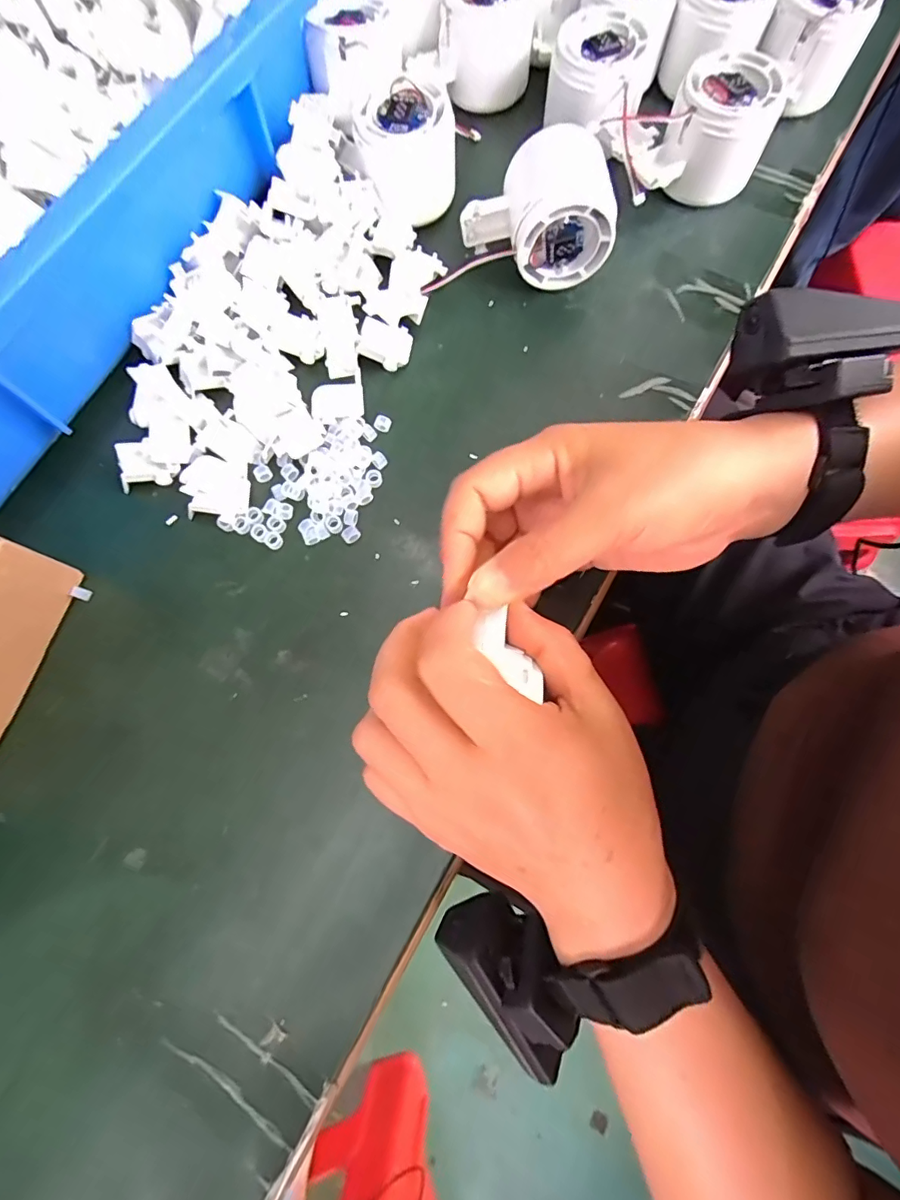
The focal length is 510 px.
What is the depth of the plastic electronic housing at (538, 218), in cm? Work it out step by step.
Edge pixels: (580, 126), (469, 248)
True size ≈ 9.6 cm
Size in the image = √((580 − 469)² + (248 − 126)²) = 165 px
Depth = focal length × true size ÷ size in the image = 510 × 9.6 ÷ 165 = 29.7 cm
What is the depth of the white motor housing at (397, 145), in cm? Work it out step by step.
Edge pixels: (416, 64), (416, 228)
True size ≈ 9.8 cm
Size in the image = 228 − 64 = 164 px
Depth = focal length × true size ÷ size in the image = 510 × 9.8 ÷ 164 = 30.5 cm
